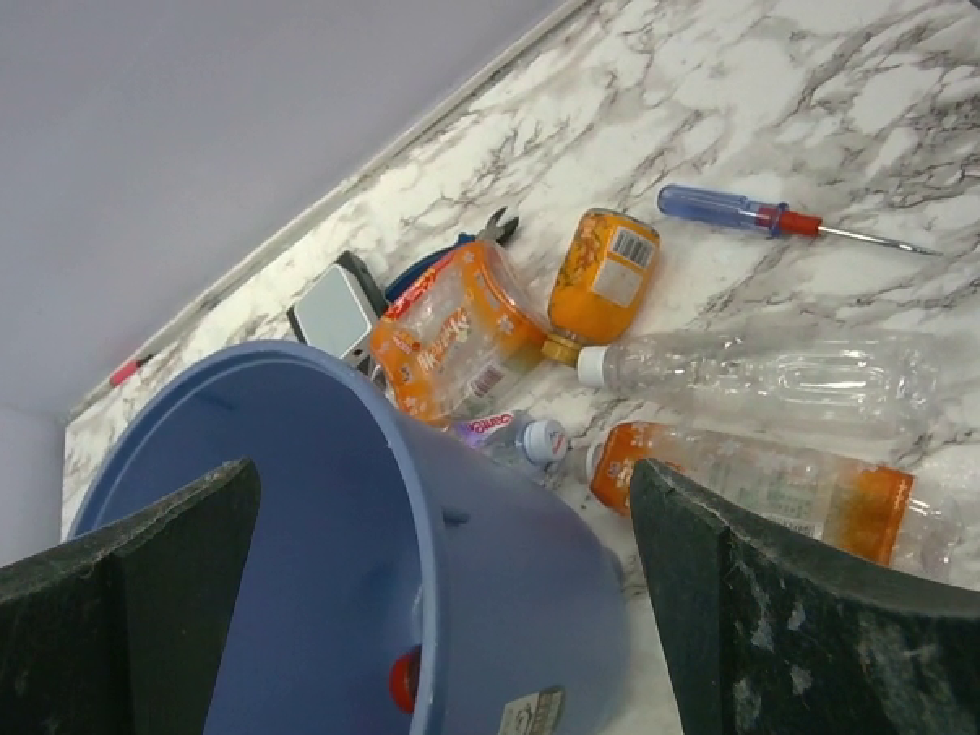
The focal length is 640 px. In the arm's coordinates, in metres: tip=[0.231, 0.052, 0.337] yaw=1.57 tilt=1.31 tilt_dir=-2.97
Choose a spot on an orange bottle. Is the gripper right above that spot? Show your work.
Orange bottle: at (607, 271)
Going straight down, the gripper lands at: (741, 584)
Error right in the image ≈ -0.042 m
Error up in the image ≈ 0.213 m
Image right, in the arm's axes = (cos(yaw), sin(yaw)) = (cos(1.57), sin(1.57)) = (0.001, 1.000)
Image up, in the arm's axes = (-sin(yaw), cos(yaw)) = (-1.000, 0.001)
Move = error right * image right + error up * image up = -0.042 * (0.001, 1.000) + 0.213 * (-1.000, 0.001) = (-0.213, -0.042) m
Target = tip + move = (0.231, 0.052) + (-0.213, -0.042) = (0.018, 0.010) m
Distance to move = sqrt((-0.213)^2 + (-0.042)^2) = 0.217 m
Lined up (within 0.02 m)? 0.217 >= 0.02, so no
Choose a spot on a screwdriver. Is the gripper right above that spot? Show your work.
Screwdriver: at (711, 206)
Going straight down, the gripper lands at: (741, 584)
Error right in the image ≈ 0.030 m (as if seen from straight overhead; perspective puts the point's pixel left of the landing spot)
Error up in the image ≈ 0.263 m
Image right, in the arm's axes = (cos(yaw), sin(yaw)) = (cos(1.57), sin(1.57)) = (0.001, 1.000)
Image up, in the arm's axes = (-sin(yaw), cos(yaw)) = (-1.000, 0.001)
Move = error right * image right + error up * image up = 0.030 * (0.001, 1.000) + 0.263 * (-1.000, 0.001) = (-0.263, 0.030) m
Target = tip + move = (0.231, 0.052) + (-0.263, 0.030) = (-0.032, 0.082) m
Distance to move = sqrt((-0.263)^2 + 0.030^2) = 0.265 m
Lined up (within 0.02 m)? 0.265 >= 0.02, so no
